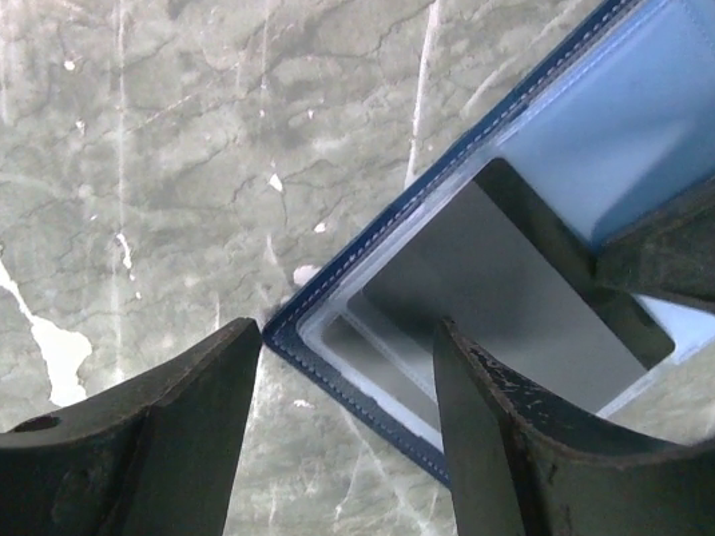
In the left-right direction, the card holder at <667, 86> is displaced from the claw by 8.0 centimeters right.
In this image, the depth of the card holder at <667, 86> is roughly 14.0 centimeters.
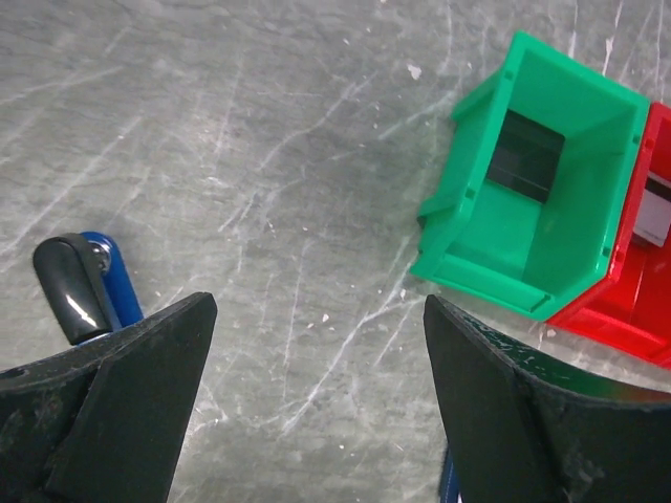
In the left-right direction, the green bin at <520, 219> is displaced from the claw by 16.2 centimeters right.
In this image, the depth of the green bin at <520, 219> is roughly 36.3 centimeters.
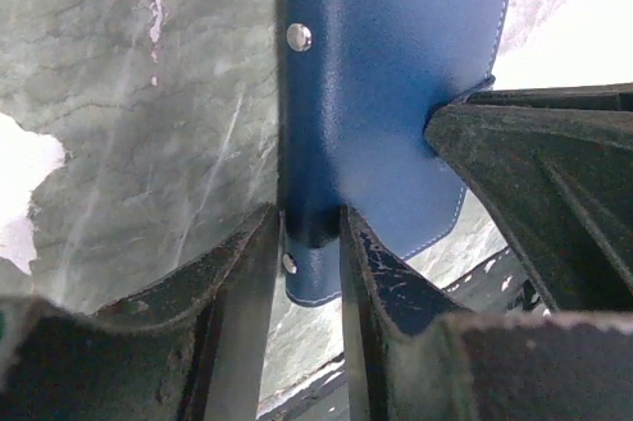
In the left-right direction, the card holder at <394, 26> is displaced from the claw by 1.6 centimeters right.
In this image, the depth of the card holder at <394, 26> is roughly 12.6 centimeters.
